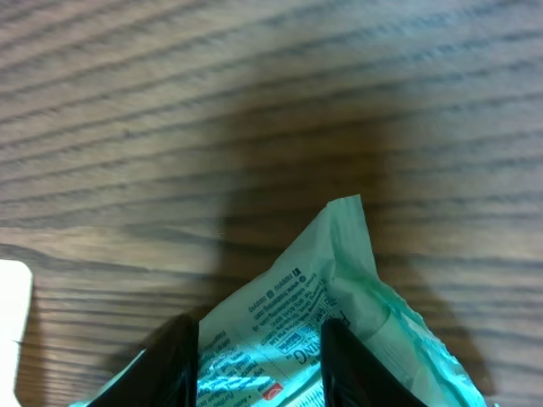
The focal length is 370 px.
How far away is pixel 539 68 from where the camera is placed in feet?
0.281

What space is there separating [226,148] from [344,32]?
4.4cm

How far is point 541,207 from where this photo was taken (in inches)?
3.64

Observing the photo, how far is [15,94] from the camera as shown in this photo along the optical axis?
0.116 metres

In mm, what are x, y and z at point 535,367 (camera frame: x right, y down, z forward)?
(74, 46, 102)

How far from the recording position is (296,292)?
100 mm

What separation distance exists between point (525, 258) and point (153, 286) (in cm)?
11.1

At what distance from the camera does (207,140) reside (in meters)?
0.107

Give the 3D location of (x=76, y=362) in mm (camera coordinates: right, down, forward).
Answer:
(-74, 60, 138)

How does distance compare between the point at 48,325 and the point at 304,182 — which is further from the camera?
the point at 48,325

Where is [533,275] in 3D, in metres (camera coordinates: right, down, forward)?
(0.070, 0.019, 0.097)

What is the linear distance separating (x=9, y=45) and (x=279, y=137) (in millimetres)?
90

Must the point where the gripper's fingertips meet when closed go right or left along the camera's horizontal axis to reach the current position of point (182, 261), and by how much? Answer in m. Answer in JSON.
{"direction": "left", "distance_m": 0.028}

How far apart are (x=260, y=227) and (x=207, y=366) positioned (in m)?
0.044

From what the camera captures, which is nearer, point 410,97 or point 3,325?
point 410,97

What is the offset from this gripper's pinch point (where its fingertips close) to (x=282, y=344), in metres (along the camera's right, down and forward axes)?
(0.004, 0.005, 0.008)

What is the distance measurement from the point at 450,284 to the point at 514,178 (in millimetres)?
33

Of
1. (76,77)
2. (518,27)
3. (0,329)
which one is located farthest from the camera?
(0,329)

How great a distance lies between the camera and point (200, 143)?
0.107 metres

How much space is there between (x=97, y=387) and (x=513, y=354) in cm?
14.2

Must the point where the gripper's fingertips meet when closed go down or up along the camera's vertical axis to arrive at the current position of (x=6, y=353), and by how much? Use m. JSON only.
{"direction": "down", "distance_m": 0.019}

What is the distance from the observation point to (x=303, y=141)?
10.1 cm

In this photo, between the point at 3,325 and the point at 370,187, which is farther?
the point at 3,325

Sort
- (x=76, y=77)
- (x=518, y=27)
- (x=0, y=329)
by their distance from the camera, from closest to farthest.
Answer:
(x=518, y=27) < (x=76, y=77) < (x=0, y=329)

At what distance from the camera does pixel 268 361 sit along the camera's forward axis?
0.343 ft

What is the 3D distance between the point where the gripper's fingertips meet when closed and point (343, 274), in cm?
2.6

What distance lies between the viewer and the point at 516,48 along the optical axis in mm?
86
